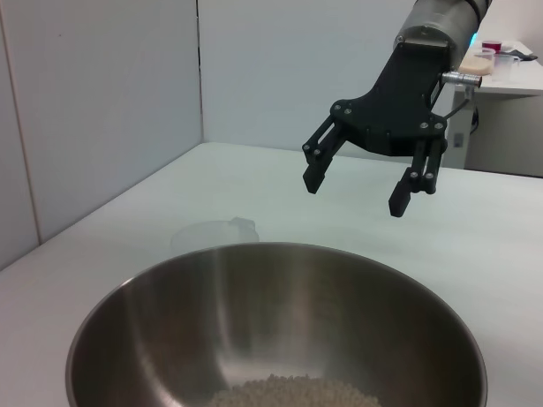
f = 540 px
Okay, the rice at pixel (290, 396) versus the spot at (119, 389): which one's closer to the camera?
the spot at (119, 389)

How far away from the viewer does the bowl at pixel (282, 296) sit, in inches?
15.6 inches

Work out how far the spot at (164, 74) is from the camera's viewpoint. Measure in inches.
29.6 inches

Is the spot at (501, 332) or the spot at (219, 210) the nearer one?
the spot at (501, 332)

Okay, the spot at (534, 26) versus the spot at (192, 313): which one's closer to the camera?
the spot at (192, 313)

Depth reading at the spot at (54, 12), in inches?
21.0 inches

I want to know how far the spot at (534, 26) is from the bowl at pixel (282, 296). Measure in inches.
78.0 inches

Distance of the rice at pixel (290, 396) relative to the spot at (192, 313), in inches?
3.5 inches

